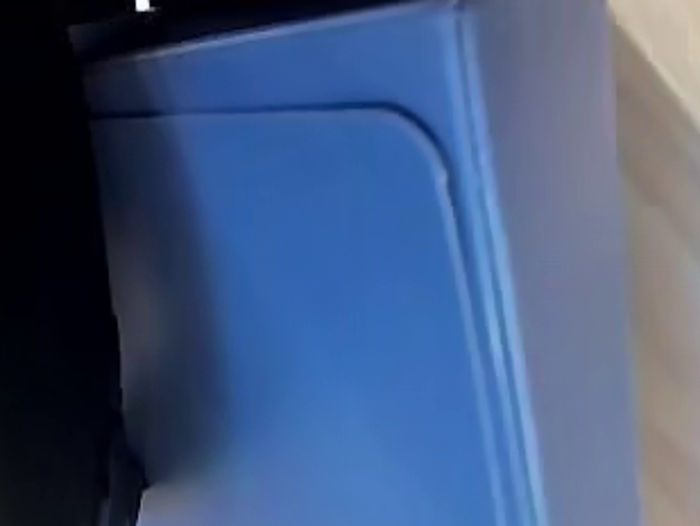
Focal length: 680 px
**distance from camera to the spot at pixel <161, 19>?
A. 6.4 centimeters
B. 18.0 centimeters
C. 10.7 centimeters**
A. 6.4 centimeters

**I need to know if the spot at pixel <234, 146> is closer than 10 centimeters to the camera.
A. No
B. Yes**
B. Yes

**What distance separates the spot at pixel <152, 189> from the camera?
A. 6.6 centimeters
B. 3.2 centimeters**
A. 6.6 centimeters

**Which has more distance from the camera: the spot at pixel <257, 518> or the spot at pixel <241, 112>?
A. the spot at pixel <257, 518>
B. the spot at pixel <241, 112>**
A. the spot at pixel <257, 518>

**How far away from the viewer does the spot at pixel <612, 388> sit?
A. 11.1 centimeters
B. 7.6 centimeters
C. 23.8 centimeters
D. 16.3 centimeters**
B. 7.6 centimeters

